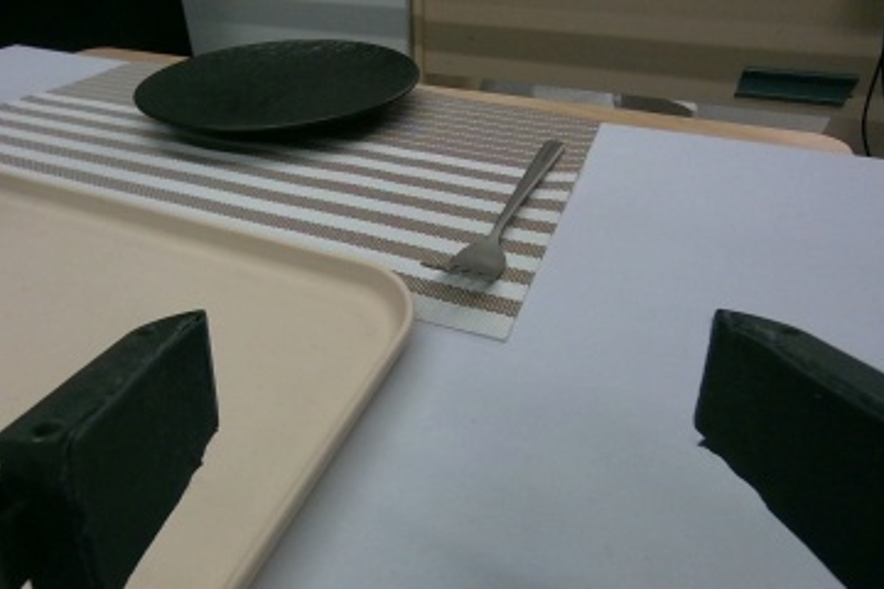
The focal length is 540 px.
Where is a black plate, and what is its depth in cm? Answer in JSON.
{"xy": [286, 84], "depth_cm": 42.4}
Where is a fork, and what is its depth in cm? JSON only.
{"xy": [480, 261], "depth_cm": 24.7}
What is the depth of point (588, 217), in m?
0.28
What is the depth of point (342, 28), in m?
1.47
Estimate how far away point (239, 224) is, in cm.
27.7
